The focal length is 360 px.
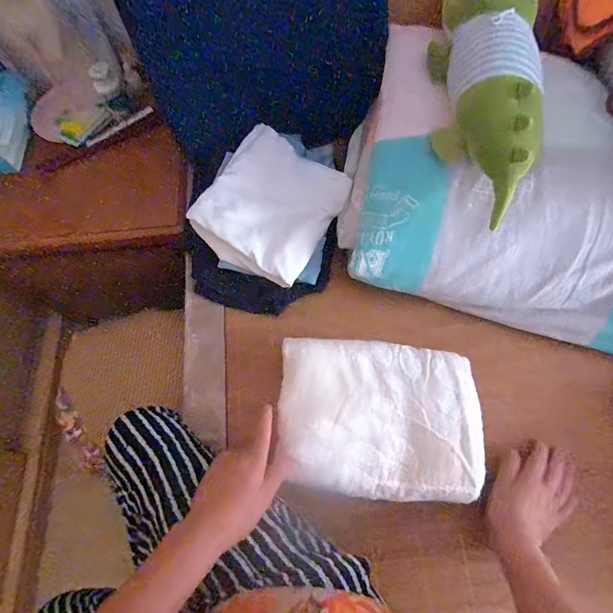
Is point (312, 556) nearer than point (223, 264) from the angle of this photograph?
Yes

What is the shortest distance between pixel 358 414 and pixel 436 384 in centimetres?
11.9

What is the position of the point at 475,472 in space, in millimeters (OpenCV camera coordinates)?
(209, 206, 446)

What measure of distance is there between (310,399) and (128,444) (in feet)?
0.783

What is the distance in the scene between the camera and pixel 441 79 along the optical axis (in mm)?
526

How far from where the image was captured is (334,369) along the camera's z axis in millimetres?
503

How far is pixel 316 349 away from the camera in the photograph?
1.703 feet

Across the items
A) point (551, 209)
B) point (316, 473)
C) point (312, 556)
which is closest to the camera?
point (312, 556)

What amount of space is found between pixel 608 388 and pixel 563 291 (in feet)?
0.534

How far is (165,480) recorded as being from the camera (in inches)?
16.95

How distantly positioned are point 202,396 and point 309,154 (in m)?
0.473

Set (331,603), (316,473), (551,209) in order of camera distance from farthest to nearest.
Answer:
1. (551,209)
2. (316,473)
3. (331,603)

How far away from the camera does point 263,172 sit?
1.986 ft

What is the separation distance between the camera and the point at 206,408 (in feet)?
1.794

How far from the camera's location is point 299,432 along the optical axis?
46.0 cm

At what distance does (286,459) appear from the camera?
445mm

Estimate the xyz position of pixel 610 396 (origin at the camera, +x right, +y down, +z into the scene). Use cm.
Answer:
(45.4, 13.5, 54.0)

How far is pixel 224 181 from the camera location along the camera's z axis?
23.41 inches

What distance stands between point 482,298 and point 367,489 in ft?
1.088

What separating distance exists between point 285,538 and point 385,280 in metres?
0.366

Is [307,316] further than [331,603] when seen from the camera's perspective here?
Yes

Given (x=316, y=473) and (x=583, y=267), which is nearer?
(x=316, y=473)

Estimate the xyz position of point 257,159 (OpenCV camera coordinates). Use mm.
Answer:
(-83, -250, 613)
